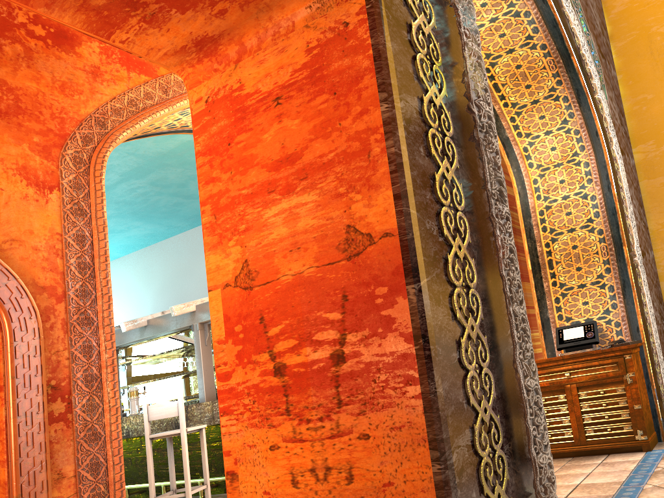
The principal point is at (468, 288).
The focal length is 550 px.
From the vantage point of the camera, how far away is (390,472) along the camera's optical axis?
201 centimetres

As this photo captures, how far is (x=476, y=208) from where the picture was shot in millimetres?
2588

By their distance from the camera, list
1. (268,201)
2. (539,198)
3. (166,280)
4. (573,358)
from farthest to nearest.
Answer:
(166,280) → (539,198) → (573,358) → (268,201)

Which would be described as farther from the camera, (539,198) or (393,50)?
(539,198)

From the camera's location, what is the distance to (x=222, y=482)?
7.35m

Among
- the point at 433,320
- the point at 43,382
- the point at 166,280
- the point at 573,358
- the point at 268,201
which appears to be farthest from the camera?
the point at 166,280

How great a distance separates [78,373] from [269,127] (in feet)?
8.87

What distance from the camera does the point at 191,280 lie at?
33.1ft

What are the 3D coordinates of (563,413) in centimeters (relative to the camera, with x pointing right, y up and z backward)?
(105, -130, -576)

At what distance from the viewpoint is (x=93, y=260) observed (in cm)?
412

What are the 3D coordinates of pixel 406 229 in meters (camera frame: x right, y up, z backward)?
(-0.22, 0.22, -2.04)

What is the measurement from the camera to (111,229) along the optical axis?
31.0ft

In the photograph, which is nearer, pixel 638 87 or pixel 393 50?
pixel 393 50

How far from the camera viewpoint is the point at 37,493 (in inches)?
138

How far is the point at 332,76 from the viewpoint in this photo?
2.24 m

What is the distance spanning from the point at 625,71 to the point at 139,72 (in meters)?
6.27

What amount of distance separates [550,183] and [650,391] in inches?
101

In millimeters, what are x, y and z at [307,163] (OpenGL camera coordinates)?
(-658, 517, -2275)

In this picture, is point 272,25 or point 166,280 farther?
point 166,280

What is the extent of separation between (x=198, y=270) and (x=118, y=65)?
233 inches

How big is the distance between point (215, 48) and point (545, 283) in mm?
4503

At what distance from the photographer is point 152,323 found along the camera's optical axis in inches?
321

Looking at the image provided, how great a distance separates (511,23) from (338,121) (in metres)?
3.71
